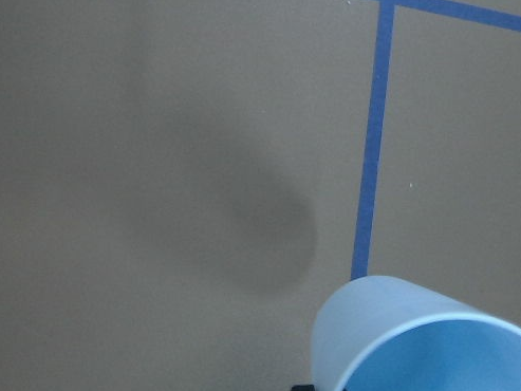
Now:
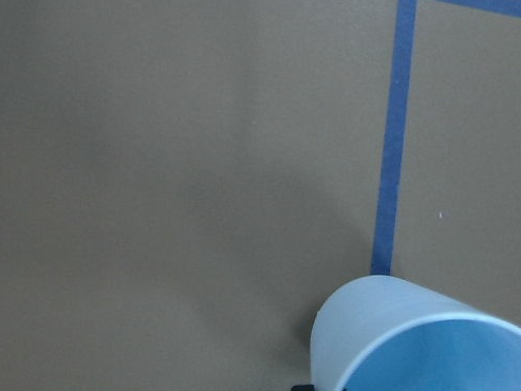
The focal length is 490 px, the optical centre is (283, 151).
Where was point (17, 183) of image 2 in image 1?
[71, 162]
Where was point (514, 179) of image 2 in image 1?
[468, 155]
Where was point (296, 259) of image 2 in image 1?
[296, 221]
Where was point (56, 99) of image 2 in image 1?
[101, 93]
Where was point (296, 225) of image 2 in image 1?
[296, 194]
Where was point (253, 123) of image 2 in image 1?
[261, 111]
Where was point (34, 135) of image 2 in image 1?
[83, 123]
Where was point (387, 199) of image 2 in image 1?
[368, 172]
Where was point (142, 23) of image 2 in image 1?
[169, 28]
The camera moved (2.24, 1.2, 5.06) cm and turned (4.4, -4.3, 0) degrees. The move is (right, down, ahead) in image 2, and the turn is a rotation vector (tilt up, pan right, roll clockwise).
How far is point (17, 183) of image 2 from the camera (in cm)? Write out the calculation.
Same point in image 1: (71, 162)
Lens distortion: small
Corrected for the turn = (71, 162) rotated by (-4.4, 4.3, 0) degrees = (113, 199)
Shift in x = 113 - 17 = 96 px
Pixels from centre = 113 - 283 = -170 px
Depth = (focal length × move right - pixels from centre × move ahead) / shift = (490 × 2.24 - (-170) × 5.06) / 96 = (1097.6 - (-860.2)) / 96 = 1957.8 / 96 = 20.4 cm
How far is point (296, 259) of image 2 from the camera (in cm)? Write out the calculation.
Same point in image 1: (296, 221)
Lens distortion: small
Corrected for the turn = (296, 221) rotated by (-4.4, 4.3, 0) degrees = (333, 260)
Shift in x = 333 - 296 = 37 px
Pixels from centre = 333 - 283 = 50 px
Depth = (focal length × move right - pixels from centre × move ahead) / shift = (490 × 2.24 - 50 × 5.06) / 37 = (1097.6 - 253) / 37 = 844.6 / 37 = 22.8 cm
